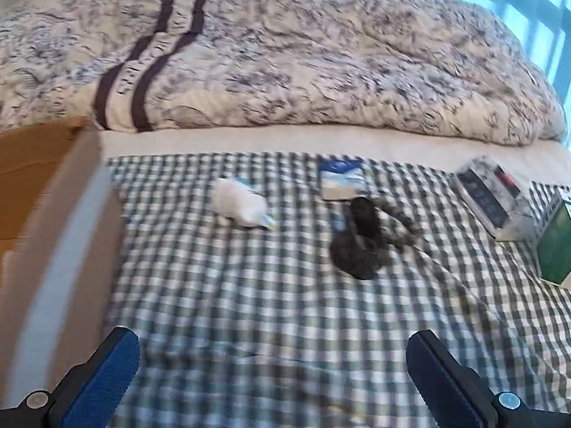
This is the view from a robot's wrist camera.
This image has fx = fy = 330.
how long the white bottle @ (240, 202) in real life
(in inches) 3.0
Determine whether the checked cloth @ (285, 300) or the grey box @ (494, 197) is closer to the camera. checked cloth
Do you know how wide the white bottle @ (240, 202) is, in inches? 1.6
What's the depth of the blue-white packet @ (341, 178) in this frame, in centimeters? 35.6
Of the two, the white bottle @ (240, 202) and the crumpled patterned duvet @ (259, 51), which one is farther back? crumpled patterned duvet
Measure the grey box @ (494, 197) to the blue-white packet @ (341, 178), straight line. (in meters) 0.202
